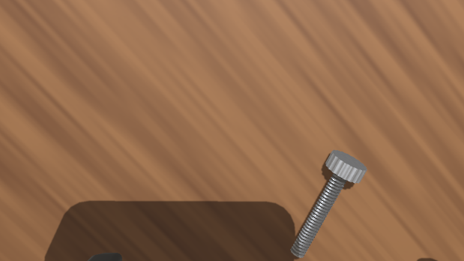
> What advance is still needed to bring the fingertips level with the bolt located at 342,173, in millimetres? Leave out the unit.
20
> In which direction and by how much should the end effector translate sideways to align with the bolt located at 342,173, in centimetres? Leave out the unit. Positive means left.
-1.3
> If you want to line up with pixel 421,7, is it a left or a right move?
right
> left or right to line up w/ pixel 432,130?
right
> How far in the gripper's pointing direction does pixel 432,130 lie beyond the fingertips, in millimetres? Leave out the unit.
29
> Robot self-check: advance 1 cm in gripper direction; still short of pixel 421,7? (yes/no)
yes
